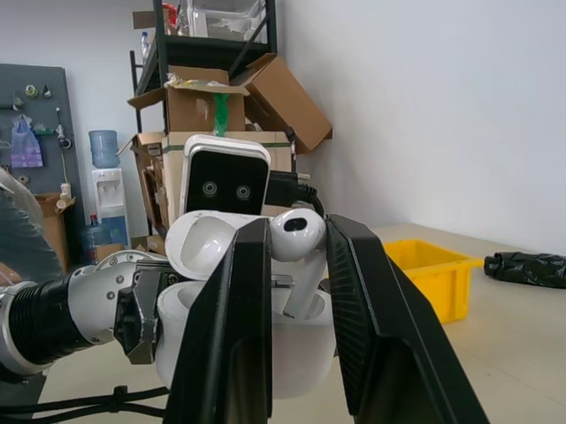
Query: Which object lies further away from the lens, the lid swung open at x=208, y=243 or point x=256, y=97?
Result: point x=256, y=97
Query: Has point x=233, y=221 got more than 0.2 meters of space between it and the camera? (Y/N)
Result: N.
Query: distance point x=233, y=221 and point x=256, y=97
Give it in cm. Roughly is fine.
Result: 100
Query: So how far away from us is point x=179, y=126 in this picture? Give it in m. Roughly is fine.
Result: 1.01
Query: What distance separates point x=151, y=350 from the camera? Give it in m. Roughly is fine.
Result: 0.11
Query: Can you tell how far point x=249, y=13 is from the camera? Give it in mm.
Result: 1381
